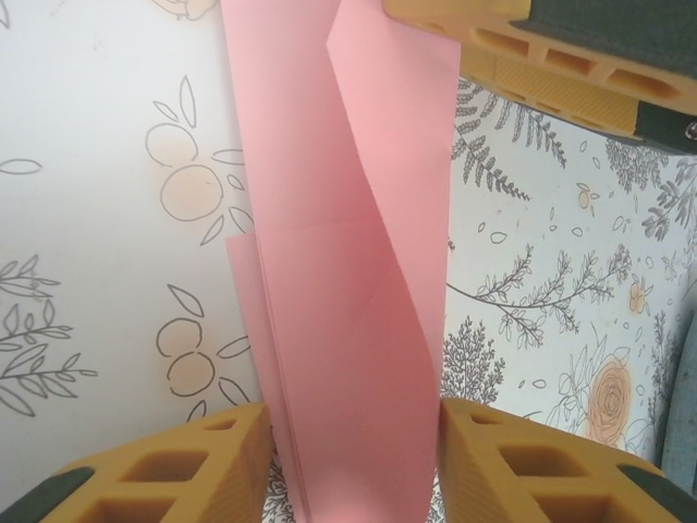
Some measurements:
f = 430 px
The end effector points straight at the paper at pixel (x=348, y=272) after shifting 0.1 cm to the left and 3.1 cm up.
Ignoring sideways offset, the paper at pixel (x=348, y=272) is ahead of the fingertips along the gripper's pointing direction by 1.1 cm.
